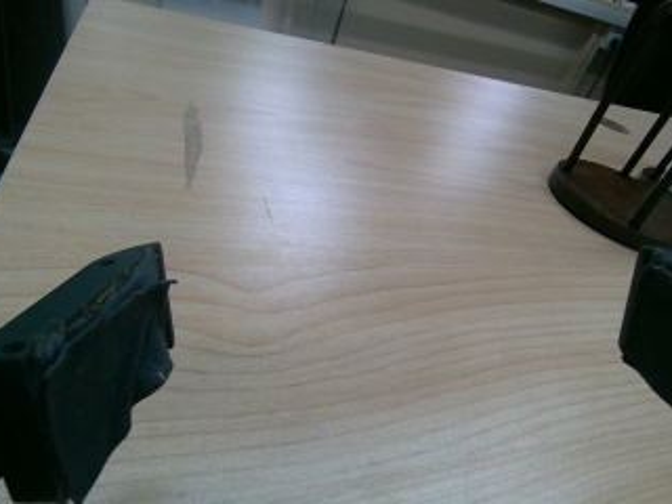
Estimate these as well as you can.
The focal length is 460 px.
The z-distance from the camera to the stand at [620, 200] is 12.2 inches.
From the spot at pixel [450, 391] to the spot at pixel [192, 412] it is 3.4 inches.
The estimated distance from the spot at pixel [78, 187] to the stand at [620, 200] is 12.9 inches.
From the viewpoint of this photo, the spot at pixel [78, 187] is 7.7 inches away.
